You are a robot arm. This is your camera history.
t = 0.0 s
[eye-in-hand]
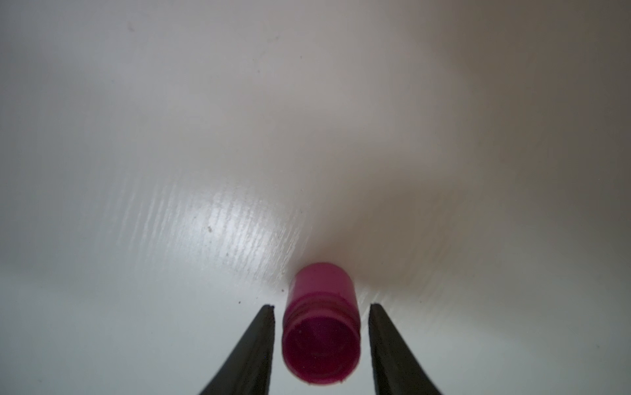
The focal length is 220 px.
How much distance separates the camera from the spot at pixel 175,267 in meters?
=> roughly 0.106 meters
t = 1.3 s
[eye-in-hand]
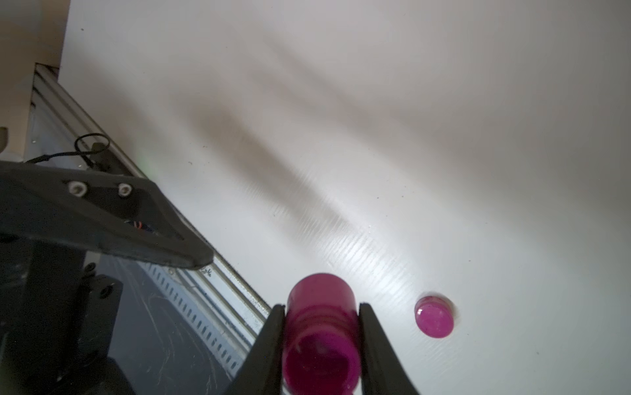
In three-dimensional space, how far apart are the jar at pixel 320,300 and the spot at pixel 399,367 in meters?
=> roughly 0.032 meters
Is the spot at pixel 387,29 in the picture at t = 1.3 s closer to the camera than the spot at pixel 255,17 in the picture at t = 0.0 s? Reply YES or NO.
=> NO
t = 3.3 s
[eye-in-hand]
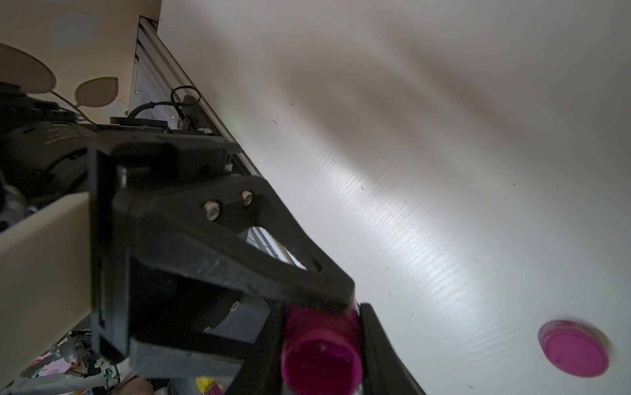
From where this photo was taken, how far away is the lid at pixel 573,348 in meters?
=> roughly 0.158 meters
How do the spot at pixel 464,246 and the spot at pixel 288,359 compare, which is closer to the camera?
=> the spot at pixel 288,359
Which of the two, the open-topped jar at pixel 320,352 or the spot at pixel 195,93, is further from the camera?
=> the spot at pixel 195,93
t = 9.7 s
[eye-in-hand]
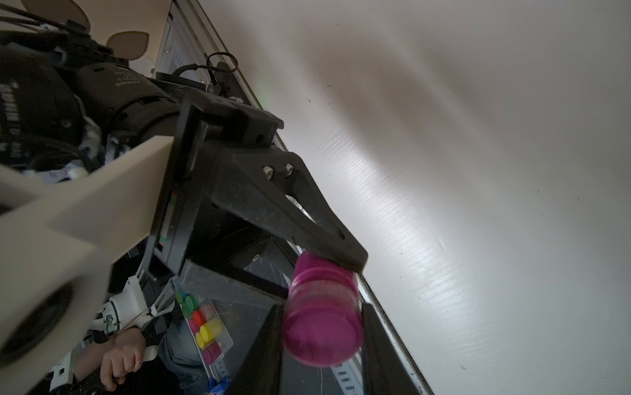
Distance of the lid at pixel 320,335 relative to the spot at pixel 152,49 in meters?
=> roughly 0.672 meters
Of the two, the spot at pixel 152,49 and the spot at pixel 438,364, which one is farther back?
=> the spot at pixel 152,49
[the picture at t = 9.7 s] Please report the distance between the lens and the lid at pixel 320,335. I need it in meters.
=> roughly 0.083 meters
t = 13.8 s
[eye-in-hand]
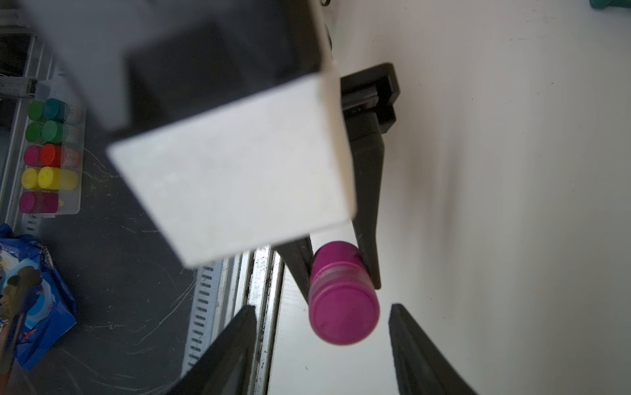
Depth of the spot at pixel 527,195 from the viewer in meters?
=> roughly 0.258 meters
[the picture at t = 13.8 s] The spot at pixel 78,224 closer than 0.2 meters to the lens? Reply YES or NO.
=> NO
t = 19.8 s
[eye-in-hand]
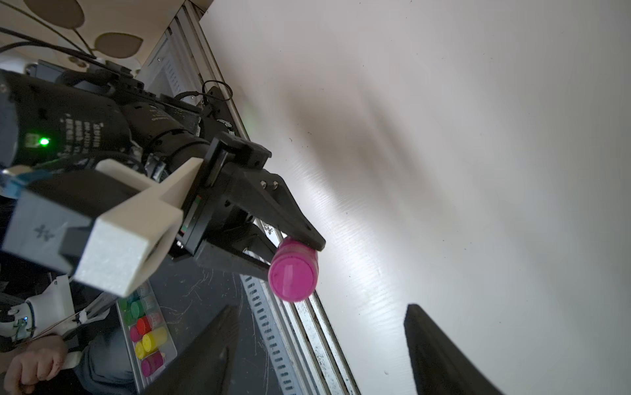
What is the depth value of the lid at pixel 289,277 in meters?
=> roughly 0.146 meters
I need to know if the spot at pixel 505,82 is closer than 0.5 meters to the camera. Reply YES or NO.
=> YES
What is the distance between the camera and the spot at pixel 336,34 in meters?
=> roughly 0.313 meters
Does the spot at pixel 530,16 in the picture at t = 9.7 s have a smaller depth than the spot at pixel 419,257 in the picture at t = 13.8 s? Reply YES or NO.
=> YES
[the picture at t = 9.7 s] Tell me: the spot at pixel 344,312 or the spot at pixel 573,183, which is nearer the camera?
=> the spot at pixel 344,312
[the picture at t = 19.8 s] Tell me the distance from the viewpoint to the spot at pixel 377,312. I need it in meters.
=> roughly 0.294 meters
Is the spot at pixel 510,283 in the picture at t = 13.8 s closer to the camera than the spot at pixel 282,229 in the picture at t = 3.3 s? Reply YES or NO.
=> NO
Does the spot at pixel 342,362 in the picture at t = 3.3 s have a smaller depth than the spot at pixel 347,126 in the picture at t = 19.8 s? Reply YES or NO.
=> YES
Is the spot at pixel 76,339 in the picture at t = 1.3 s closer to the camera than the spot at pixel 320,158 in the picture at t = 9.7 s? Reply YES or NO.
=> YES
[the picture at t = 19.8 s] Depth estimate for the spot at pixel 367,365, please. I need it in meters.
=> roughly 0.300 meters
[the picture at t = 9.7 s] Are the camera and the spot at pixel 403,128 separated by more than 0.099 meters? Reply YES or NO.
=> YES
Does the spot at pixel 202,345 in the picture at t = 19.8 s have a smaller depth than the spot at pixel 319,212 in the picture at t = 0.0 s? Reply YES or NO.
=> YES
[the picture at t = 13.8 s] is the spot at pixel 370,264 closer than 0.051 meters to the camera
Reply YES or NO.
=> NO
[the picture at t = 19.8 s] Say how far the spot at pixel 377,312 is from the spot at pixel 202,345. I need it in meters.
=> roughly 0.268 meters
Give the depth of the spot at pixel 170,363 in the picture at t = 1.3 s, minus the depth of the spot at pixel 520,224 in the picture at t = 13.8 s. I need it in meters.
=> 0.107 meters
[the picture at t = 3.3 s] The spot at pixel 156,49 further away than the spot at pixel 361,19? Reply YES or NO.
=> YES
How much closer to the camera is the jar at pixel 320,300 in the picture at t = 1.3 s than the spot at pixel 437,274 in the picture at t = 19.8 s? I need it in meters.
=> 0.179 meters
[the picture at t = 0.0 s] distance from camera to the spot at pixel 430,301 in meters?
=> roughly 0.117 meters
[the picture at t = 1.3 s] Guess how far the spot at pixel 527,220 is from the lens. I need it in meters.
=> roughly 0.181 meters
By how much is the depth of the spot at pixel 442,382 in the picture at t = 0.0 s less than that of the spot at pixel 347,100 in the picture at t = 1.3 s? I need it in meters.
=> 0.087 meters
